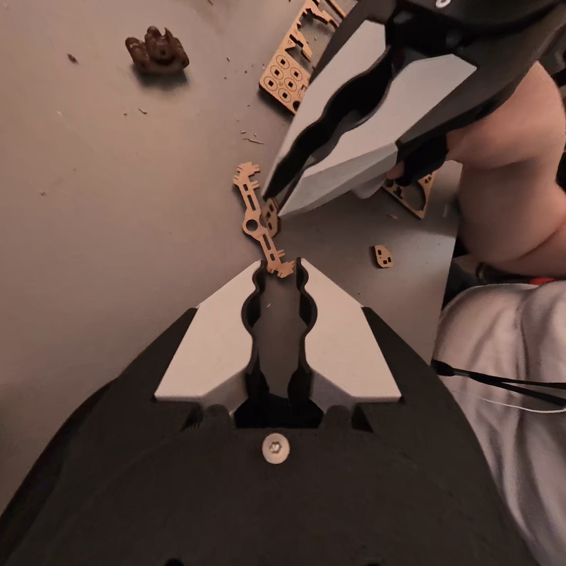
Is the long slotted wooden strip at x=254, y=214 nearer the camera than the spot at x=241, y=393 is? No.
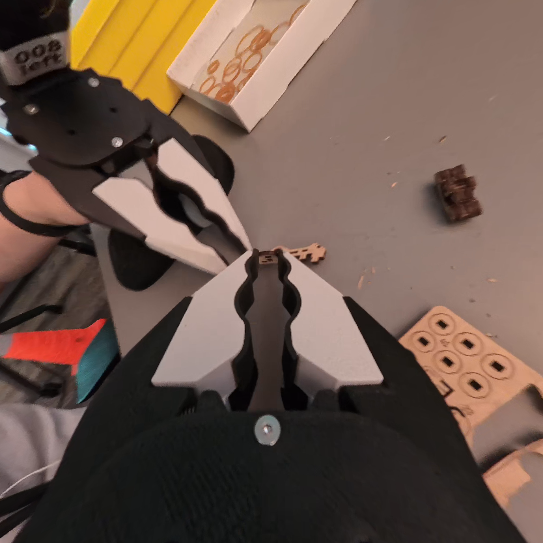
Is the yellow box at x=123, y=38 nearer the camera than the spot at x=68, y=76 is? No.
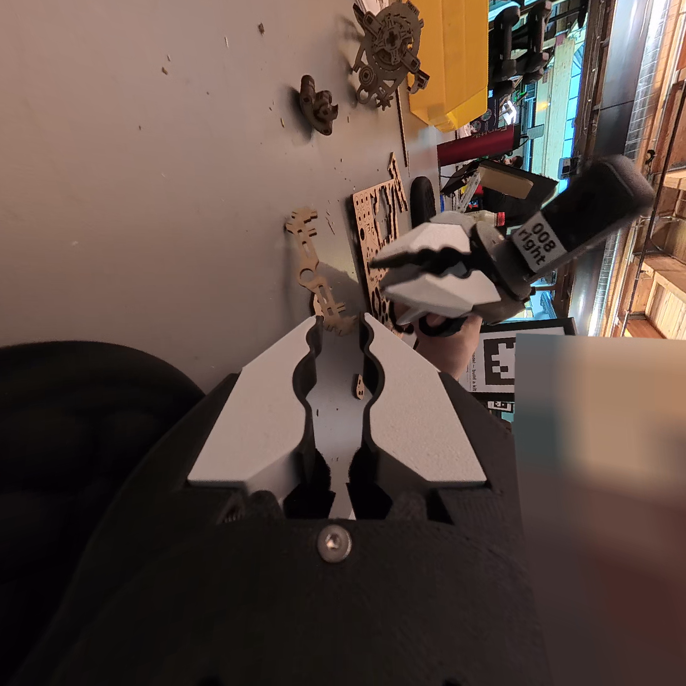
Is the grey table at x=148, y=185 nearer the camera than the spot at x=622, y=11 is? Yes.
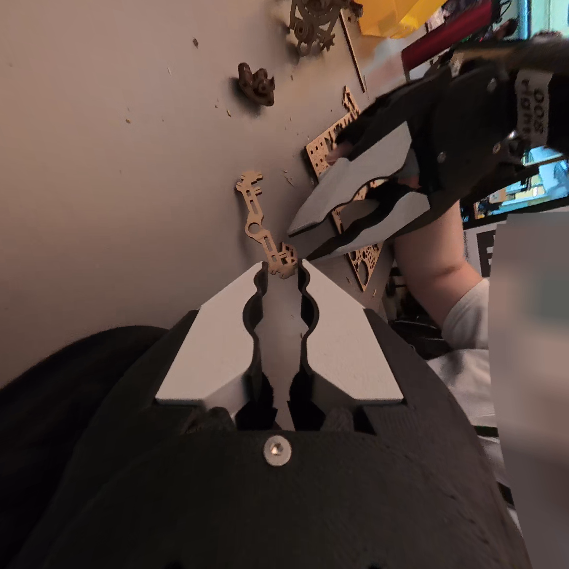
Is the spot at x=201, y=113 nearer the camera than the spot at x=52, y=161 is? No.
